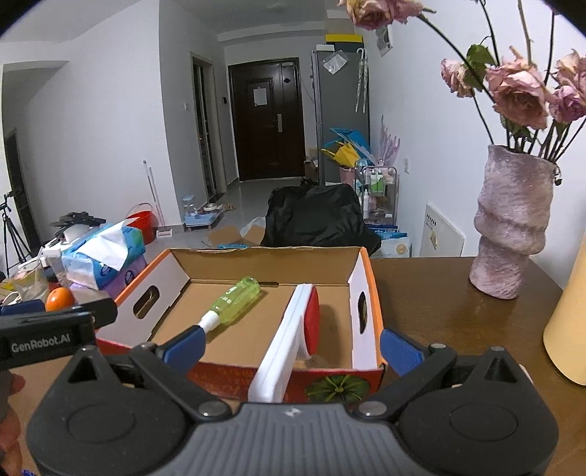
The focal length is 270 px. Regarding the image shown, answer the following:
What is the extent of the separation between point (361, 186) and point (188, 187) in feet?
6.364

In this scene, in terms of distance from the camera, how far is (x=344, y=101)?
2.422 m

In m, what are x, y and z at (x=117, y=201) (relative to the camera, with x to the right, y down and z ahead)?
(-1.964, -0.702, 2.525)

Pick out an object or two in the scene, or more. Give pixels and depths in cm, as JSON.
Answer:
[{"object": "red-and-white brush", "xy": [293, 330], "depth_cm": 23.3}, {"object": "pink vase", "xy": [513, 223], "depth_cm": 29.7}, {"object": "wooden table", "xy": [432, 293], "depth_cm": 40.3}]

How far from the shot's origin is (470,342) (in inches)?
11.83

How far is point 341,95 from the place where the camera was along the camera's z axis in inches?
93.86

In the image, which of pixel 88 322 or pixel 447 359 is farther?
pixel 88 322

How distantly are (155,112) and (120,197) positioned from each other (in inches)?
40.35

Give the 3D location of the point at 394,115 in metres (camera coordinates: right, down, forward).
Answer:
(0.729, -1.081, 1.670)

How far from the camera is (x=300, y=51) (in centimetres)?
341.3

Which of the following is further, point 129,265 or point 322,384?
point 129,265

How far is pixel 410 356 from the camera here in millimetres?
100

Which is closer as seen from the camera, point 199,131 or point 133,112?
point 133,112

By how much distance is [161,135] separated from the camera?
87.46 inches

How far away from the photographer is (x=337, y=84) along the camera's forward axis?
2.323 meters

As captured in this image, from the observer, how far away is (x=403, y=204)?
5.607ft

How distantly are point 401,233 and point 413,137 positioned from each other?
2.030 ft

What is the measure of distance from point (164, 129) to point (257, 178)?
2.486 m
